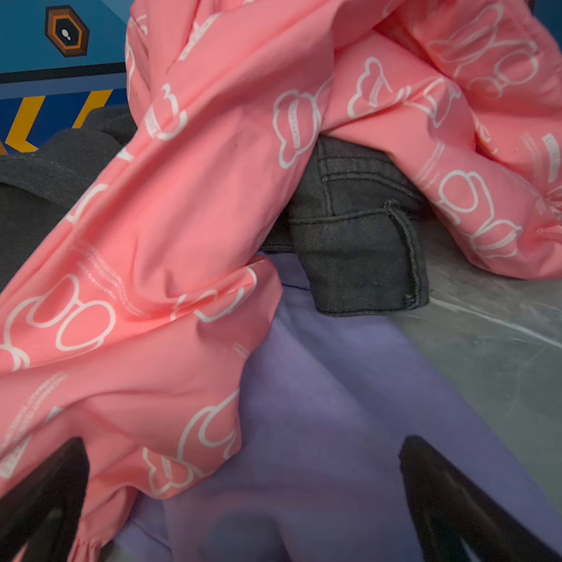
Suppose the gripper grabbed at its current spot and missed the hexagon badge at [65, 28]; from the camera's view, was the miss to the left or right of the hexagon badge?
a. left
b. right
b
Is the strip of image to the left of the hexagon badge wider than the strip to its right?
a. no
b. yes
a
